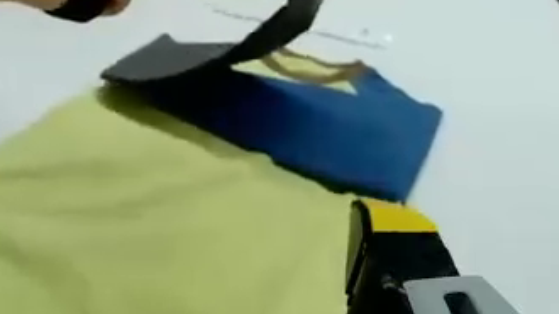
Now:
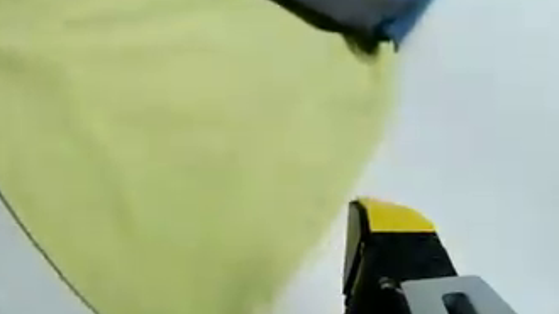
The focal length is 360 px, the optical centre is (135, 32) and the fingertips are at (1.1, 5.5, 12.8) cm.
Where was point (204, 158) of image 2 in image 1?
out of view
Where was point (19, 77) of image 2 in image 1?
[28, 269]
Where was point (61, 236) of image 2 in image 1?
out of view
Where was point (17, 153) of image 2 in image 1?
out of view
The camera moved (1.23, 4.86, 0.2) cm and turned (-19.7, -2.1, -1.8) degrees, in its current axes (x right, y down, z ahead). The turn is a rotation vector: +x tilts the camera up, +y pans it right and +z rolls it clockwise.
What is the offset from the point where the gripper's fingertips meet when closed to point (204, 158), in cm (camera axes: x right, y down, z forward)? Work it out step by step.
Same point in image 1: out of view, so can't triangulate
Estimated depth ≈ 17.4 cm
Right of the camera ≈ 3.5 cm
Down from the camera ≈ 6.5 cm
Offset = (right, down, depth) - fingertips = (3.5, 6.5, 17.4) - (1.1, 5.5, 12.8) = (2.4, 1.0, 4.6) cm
Between the fingers? no
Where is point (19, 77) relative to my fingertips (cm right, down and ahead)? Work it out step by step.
Same point in image 1: (28, 269)
Lens distortion: too large to triangulate
Estimated depth ≈ 23.9 cm
Right of the camera ≈ -8.0 cm
Down from the camera ≈ 3.1 cm
Offset = (right, down, depth) - fingertips = (-8.0, 3.1, 23.9) - (1.1, 5.5, 12.8) = (-9.1, -2.4, 11.1) cm
Between the fingers? no
